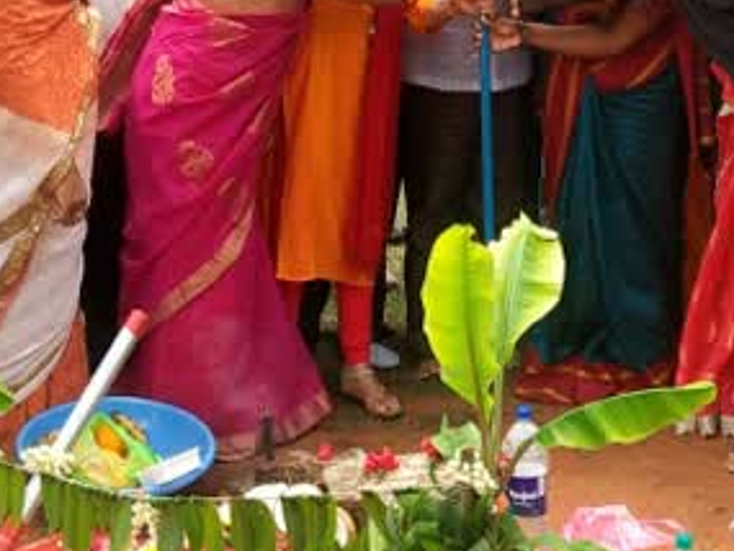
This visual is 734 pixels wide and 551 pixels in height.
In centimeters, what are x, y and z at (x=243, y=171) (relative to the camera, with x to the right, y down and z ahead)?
(-40, -34, 506)

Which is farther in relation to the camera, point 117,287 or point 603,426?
point 117,287

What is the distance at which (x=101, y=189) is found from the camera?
5.46 m

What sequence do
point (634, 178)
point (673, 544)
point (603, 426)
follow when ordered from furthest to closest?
point (634, 178)
point (673, 544)
point (603, 426)

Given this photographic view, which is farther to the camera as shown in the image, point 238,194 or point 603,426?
point 238,194

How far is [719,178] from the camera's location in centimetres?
503

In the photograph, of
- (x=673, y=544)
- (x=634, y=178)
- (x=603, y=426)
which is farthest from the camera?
(x=634, y=178)

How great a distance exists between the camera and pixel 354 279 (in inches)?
216

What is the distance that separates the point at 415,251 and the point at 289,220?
0.60 meters

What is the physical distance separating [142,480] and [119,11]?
1.88 m

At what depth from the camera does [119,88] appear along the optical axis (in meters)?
5.29

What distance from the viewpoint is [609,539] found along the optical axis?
431cm

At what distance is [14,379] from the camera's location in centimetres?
484

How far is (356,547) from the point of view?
306 centimetres

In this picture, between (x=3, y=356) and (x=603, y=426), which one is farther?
(x=3, y=356)

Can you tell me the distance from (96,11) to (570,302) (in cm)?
190

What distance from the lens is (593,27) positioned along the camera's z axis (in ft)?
16.9

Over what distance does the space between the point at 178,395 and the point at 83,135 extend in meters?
0.92

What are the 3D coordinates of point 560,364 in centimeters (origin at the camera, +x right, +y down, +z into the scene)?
(68, 31, 560)

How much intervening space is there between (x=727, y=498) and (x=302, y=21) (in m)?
1.99

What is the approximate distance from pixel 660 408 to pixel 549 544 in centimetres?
34

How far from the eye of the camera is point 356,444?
5356 millimetres

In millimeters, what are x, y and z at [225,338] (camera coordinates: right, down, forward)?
(-455, 200, 5118)
